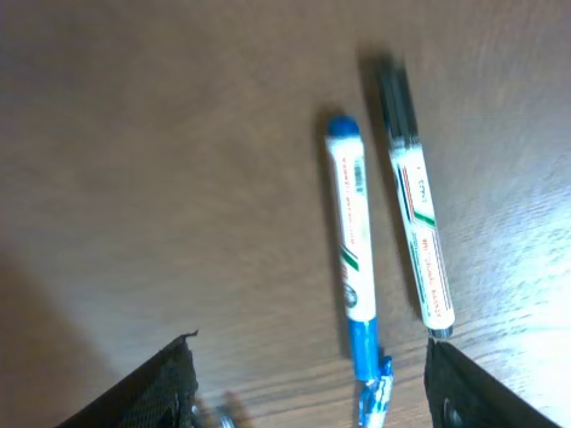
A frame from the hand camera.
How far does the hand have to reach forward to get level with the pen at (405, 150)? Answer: About 4.4 in
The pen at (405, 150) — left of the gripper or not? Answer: Nope
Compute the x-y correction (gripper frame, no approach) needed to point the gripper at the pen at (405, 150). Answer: Right: 1.7 in / up: 0.9 in
